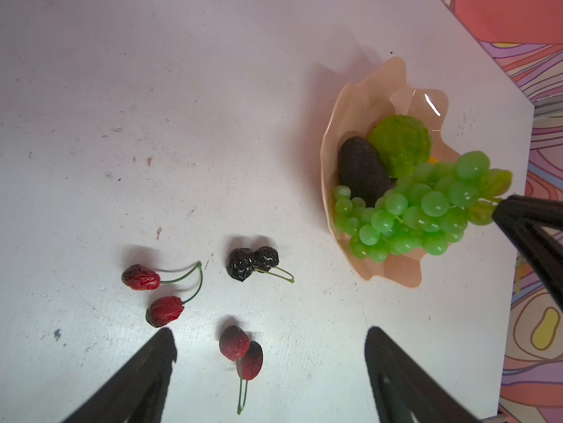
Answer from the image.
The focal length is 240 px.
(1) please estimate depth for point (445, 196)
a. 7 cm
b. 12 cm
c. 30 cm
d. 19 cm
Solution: d.
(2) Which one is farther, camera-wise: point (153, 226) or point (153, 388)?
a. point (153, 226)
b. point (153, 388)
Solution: a.
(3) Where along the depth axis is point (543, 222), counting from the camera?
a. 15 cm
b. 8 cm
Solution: a.
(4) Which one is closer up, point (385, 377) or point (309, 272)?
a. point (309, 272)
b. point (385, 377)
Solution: b.
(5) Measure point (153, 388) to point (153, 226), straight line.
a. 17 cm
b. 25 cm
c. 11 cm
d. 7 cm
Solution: a.
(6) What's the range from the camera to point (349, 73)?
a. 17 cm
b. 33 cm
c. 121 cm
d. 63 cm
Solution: b.
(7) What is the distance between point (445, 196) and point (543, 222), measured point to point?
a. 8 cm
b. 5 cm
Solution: b.
